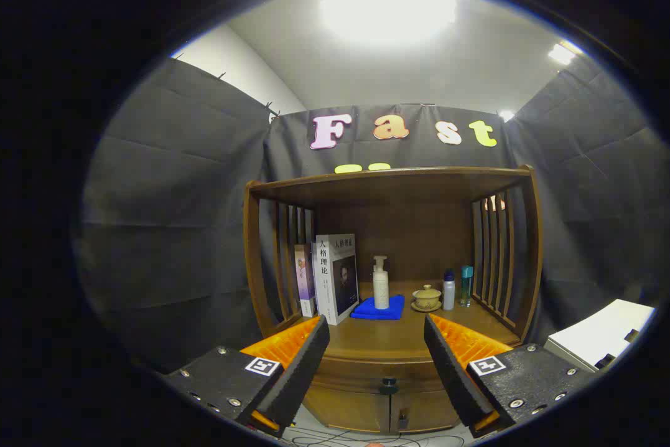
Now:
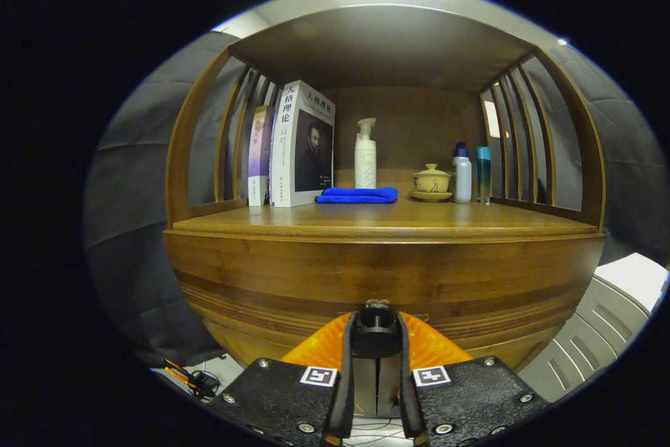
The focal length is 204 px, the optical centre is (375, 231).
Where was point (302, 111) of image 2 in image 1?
[334, 262]
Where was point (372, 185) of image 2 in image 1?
[386, 304]
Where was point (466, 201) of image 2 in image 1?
[451, 309]
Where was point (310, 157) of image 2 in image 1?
[343, 289]
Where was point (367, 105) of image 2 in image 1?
[379, 227]
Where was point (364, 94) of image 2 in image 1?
[376, 215]
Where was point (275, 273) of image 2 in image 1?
[344, 374]
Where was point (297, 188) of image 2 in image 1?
[338, 313]
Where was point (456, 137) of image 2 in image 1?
[450, 249]
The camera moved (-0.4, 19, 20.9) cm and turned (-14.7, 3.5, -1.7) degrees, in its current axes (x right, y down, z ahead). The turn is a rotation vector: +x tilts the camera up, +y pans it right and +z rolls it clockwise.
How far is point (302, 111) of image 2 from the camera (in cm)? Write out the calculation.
Same point in image 1: (334, 262)
Lens distortion: too large to triangulate
Estimated depth ≈ 27.5 cm
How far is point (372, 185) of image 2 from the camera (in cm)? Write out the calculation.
Same point in image 1: (386, 304)
Lens distortion: too large to triangulate
Estimated depth ≈ 39.2 cm
